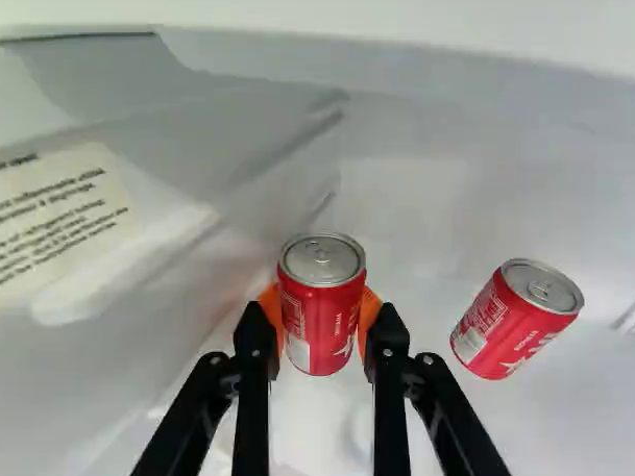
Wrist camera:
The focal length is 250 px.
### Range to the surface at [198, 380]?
109 millimetres

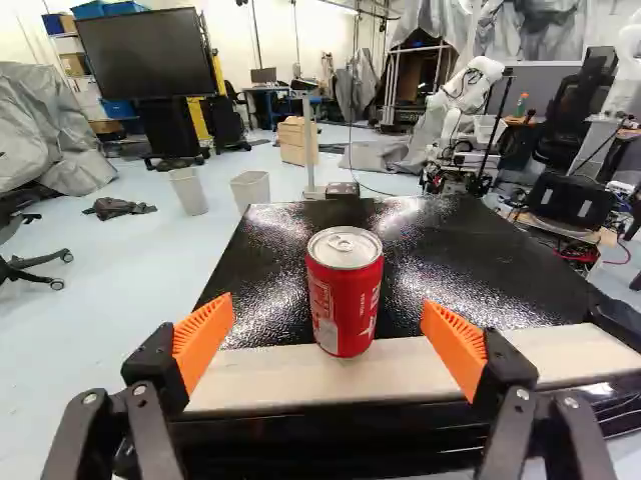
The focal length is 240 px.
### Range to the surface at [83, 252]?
1818 millimetres

